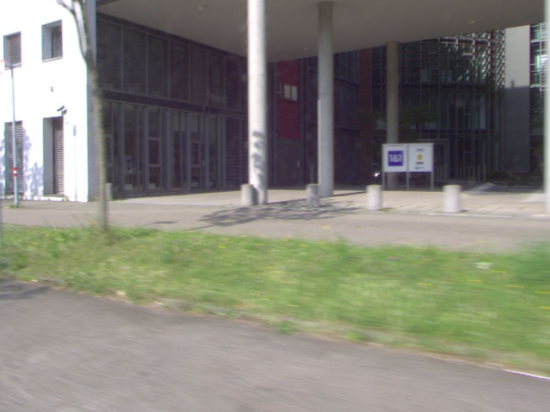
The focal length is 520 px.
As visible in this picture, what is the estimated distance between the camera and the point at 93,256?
7578 millimetres

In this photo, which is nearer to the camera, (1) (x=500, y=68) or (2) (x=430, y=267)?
(2) (x=430, y=267)

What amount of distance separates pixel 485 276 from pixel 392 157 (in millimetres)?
18140

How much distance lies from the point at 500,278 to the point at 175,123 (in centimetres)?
2192

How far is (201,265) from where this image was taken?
270 inches

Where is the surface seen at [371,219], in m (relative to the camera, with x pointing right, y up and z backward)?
(2.09, -0.28, -11.33)

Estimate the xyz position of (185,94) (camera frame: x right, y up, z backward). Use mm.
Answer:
(-4252, 5107, -24355)

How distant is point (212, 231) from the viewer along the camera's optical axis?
31.4 feet

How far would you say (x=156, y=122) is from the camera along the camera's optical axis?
82.0 ft

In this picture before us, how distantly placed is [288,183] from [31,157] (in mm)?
15747

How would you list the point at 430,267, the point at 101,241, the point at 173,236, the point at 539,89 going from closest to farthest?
the point at 430,267 → the point at 101,241 → the point at 173,236 → the point at 539,89

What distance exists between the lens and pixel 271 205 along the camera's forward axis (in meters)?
15.8

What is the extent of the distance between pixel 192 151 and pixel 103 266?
67.6ft

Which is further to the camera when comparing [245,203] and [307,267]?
[245,203]

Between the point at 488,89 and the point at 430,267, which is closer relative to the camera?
the point at 430,267

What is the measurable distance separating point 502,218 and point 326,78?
999 cm

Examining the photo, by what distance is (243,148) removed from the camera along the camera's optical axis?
28116mm

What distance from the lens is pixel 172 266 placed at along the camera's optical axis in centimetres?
681

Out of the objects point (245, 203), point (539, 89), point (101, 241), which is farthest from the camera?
point (539, 89)

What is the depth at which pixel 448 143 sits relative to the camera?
3875 centimetres

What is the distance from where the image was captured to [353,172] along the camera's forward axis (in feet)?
132

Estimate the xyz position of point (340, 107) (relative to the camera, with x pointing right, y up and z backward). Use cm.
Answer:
(479, 700, -3784)

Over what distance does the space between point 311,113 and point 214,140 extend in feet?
31.4
